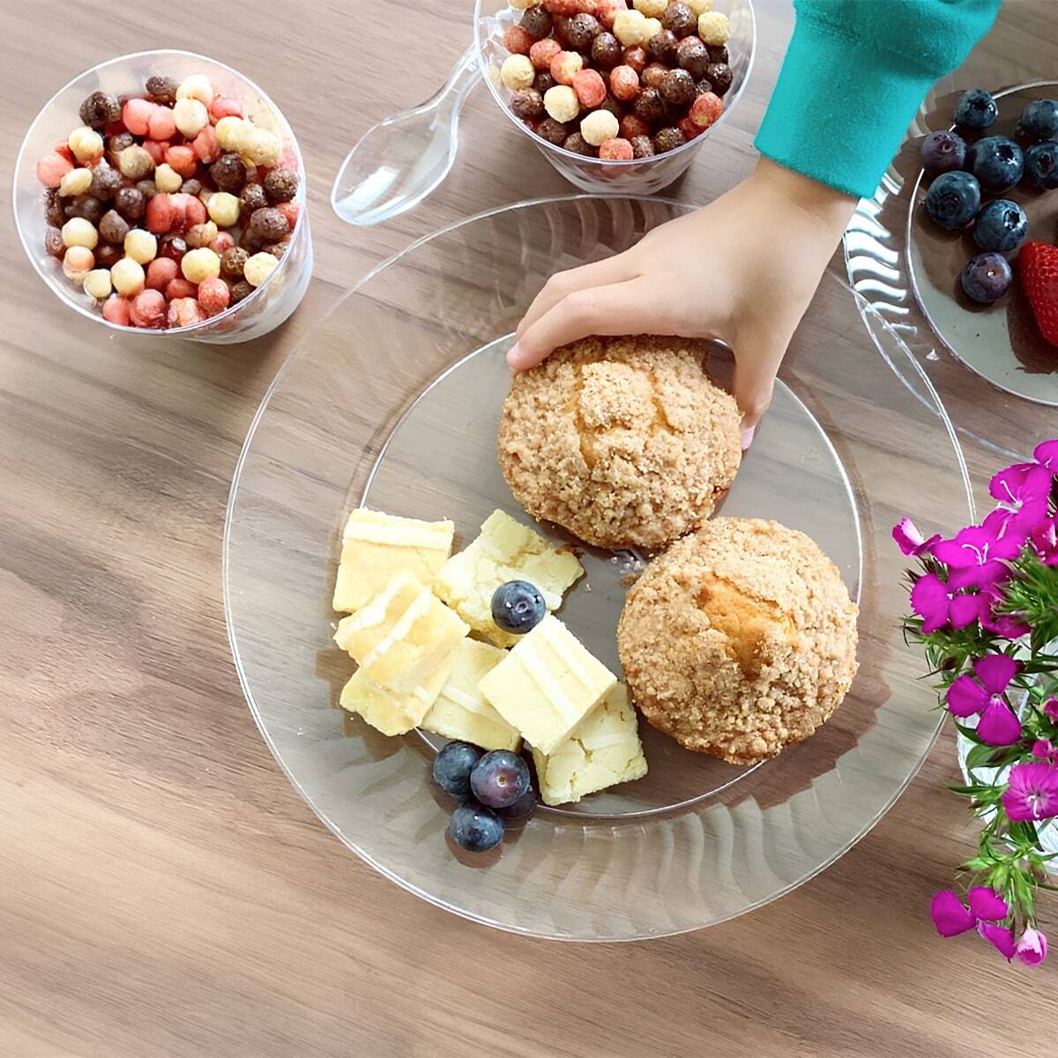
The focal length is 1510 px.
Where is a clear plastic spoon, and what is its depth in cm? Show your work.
Position in the image: (406, 152)
Edges: (346, 220), (480, 68)
Span in the image = √((480 − 346)² + (220 − 68)²) = 203 px
True span ≈ 6.9 cm
Distance = focal length × true span ÷ span in the image = 1510 × 6.9 ÷ 203 = 51.3 cm
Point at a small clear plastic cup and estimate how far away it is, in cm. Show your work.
Position in the image: (133, 83)
Edges: (55, 93), (290, 313)
Span in the image = √((290 − 55)² + (313 − 93)²) = 322 px
True span ≈ 10.6 cm
Distance = focal length × true span ÷ span in the image = 1510 × 10.6 ÷ 322 = 49.7 cm
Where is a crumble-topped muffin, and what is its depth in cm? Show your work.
Position in the image: (740, 640)
Edges: (681, 744), (799, 532)
Span in the image = √((799 − 681)² + (744 − 532)²) = 243 px
True span ≈ 7.3 cm
Distance = focal length × true span ÷ span in the image = 1510 × 7.3 ÷ 243 = 45.4 cm
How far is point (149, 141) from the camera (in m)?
0.497
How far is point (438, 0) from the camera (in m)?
0.526
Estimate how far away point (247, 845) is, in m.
0.505
